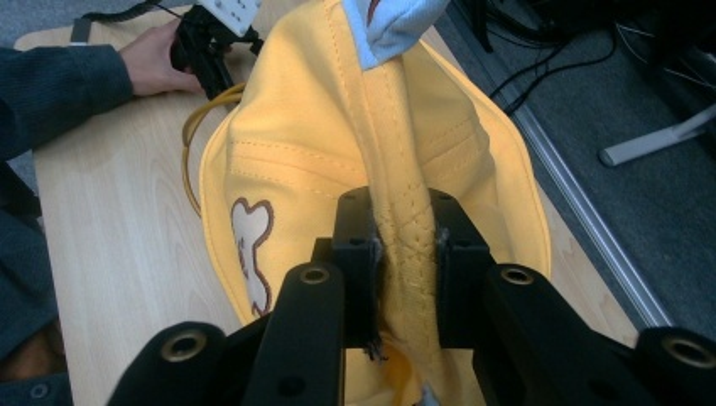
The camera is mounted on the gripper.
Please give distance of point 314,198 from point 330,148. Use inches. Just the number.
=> 0.7
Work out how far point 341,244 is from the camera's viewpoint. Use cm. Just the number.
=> 8.0
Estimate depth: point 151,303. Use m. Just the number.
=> 0.393
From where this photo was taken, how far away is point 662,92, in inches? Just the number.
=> 61.0
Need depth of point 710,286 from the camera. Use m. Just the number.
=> 1.212
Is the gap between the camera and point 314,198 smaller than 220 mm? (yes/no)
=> yes
